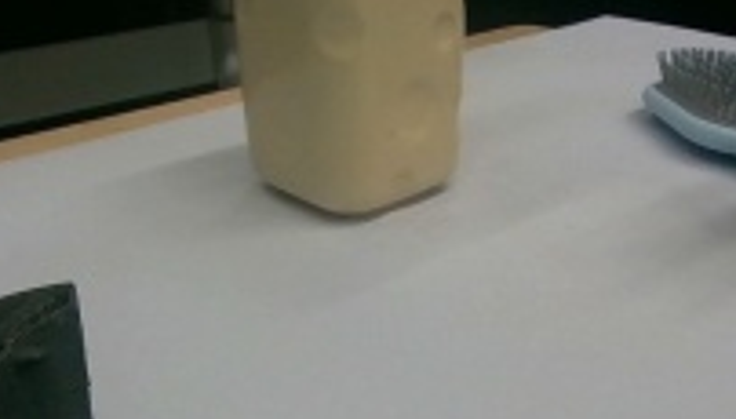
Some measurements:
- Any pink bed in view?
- nope
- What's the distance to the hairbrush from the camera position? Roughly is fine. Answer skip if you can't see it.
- approx. 43 centimetres
